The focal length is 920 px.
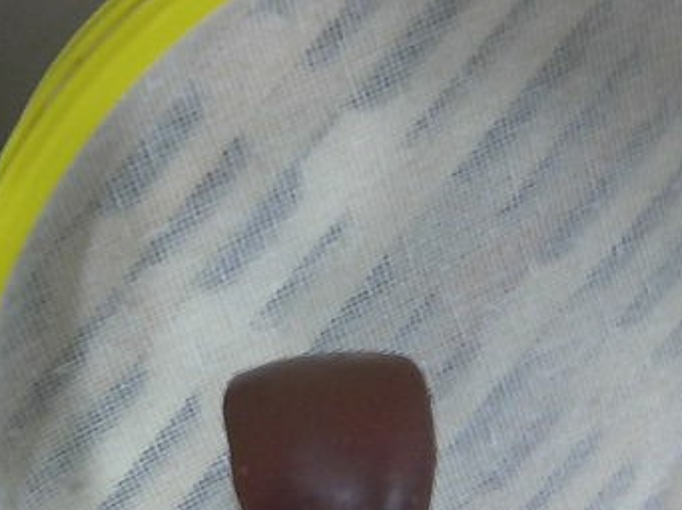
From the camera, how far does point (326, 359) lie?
0.491 feet

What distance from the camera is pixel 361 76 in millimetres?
187

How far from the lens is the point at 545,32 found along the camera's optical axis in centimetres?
19.5

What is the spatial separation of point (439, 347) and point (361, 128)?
0.054 metres

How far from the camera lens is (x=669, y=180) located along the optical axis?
0.216 meters

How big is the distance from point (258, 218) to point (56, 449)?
0.062 m

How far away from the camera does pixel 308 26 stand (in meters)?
0.177

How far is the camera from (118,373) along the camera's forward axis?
7.34 inches

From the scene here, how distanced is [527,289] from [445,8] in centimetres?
6.7

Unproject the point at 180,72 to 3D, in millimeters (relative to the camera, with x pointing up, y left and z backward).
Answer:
(34, 30, -171)

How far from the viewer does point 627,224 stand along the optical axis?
0.710ft

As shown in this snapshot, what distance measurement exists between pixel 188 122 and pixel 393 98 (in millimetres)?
44

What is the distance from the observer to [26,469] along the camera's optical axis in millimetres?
181

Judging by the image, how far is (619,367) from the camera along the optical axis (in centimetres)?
22.6

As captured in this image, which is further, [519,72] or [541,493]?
[541,493]

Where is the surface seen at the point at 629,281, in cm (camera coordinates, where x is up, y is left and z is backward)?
(-0.6, -6.6, -22.1)

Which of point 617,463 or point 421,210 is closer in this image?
point 421,210

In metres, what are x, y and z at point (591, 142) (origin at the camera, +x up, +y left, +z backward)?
(0.025, -0.055, -0.208)

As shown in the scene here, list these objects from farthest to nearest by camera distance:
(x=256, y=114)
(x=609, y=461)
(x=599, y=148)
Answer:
1. (x=609, y=461)
2. (x=599, y=148)
3. (x=256, y=114)

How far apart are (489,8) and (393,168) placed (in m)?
0.038

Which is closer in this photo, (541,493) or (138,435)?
(138,435)

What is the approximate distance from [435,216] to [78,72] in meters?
0.087

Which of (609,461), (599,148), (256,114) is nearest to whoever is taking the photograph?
(256,114)
